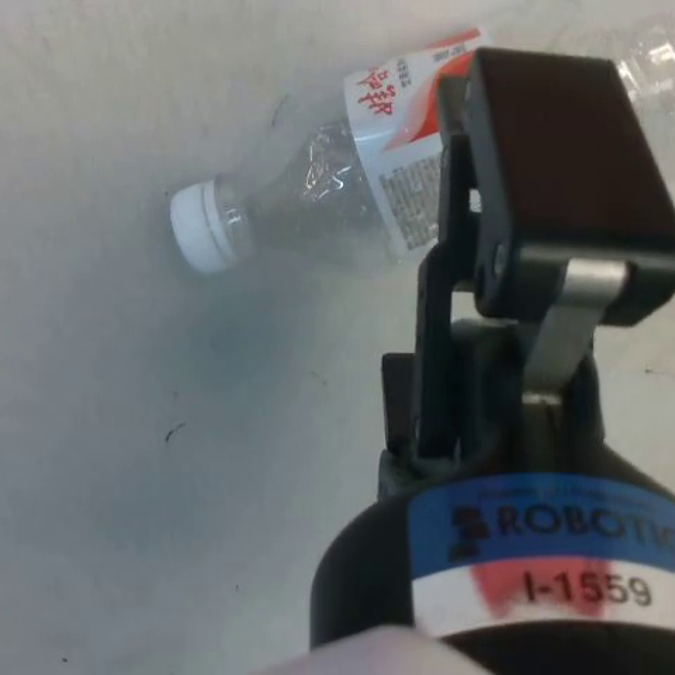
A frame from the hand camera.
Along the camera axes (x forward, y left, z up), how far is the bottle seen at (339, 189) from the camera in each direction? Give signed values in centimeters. (27.4, 0.0, 5.3)
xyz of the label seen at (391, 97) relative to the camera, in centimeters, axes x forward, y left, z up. (26.3, -1.6, 7.9)
